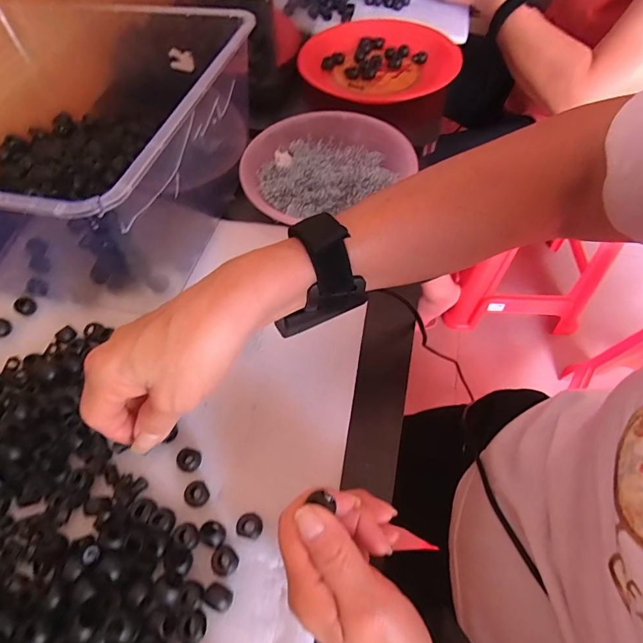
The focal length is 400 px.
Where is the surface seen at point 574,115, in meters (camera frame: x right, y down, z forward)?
(0.149, -0.122, 0.236)

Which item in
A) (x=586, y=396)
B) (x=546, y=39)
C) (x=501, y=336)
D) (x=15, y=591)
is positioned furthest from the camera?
(x=501, y=336)

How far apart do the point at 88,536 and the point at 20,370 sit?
0.514 ft

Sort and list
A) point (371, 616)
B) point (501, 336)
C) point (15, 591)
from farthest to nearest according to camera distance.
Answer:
point (501, 336) → point (15, 591) → point (371, 616)

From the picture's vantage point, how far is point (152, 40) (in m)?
0.57

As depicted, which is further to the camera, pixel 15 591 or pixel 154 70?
pixel 154 70

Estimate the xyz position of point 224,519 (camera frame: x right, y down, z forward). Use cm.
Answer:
(-6.8, 14.0, 28.7)

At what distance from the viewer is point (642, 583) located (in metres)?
0.18

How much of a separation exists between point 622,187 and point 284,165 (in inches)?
13.94

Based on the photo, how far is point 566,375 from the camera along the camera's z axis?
3.718 ft

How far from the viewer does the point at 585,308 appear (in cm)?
115.4

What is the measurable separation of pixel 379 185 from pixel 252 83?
257 millimetres

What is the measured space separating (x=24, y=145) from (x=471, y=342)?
118.1 cm

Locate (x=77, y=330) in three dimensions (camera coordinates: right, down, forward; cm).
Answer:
(-21.8, 0.8, 36.6)

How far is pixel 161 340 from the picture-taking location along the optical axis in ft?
0.71

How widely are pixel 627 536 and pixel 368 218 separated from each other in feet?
0.67

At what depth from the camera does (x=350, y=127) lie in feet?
1.64

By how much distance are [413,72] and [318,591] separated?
2.158 ft

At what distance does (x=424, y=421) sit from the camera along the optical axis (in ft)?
1.94

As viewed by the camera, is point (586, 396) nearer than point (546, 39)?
Yes

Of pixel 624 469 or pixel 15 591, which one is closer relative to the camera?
pixel 624 469

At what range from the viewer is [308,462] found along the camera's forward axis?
0.30 m

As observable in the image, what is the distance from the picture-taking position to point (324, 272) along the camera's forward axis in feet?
0.73
